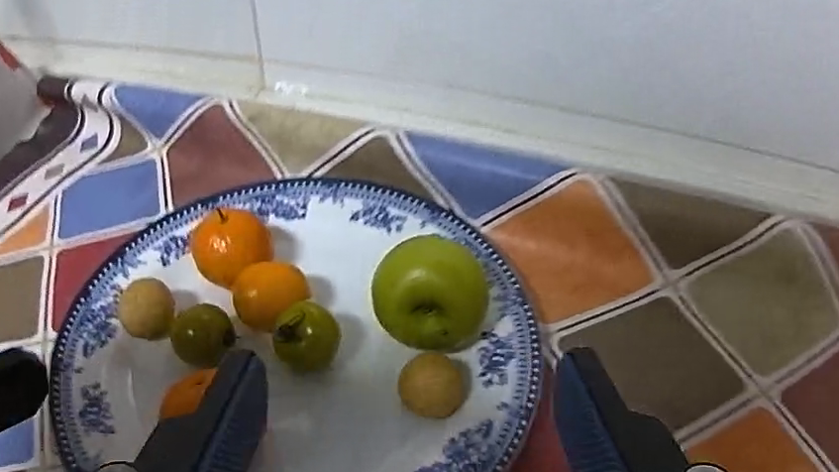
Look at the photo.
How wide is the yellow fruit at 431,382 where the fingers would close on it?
27 mm
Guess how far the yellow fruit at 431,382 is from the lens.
228 mm
